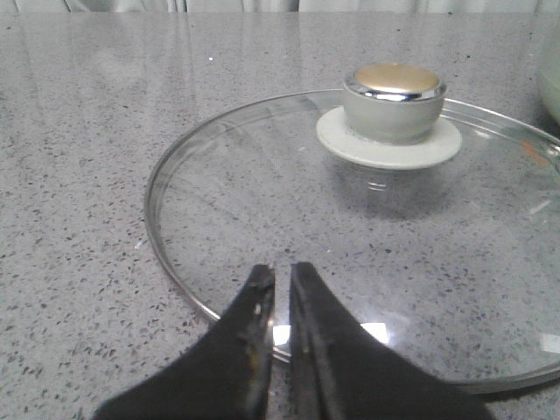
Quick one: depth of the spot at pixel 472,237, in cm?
About 20.4 cm from the camera.
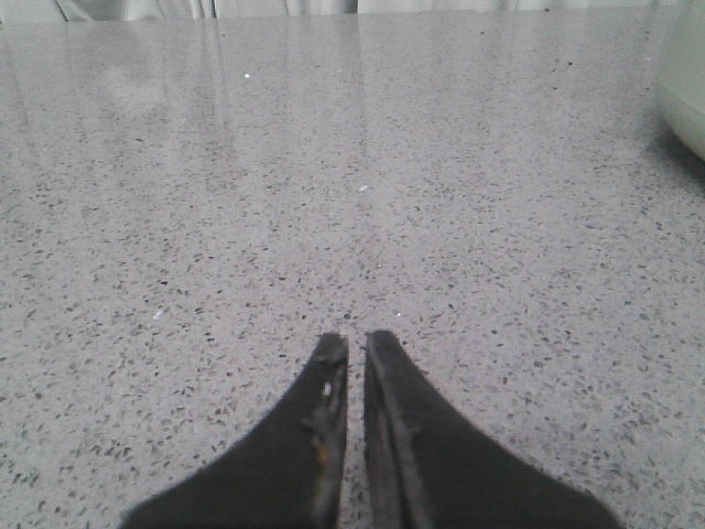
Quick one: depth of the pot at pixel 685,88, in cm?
About 25.2 cm from the camera.
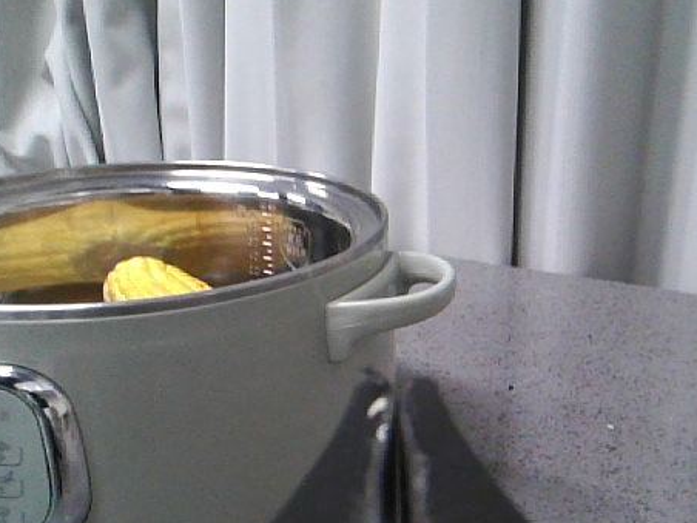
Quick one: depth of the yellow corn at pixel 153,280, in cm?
About 40.0 cm from the camera.
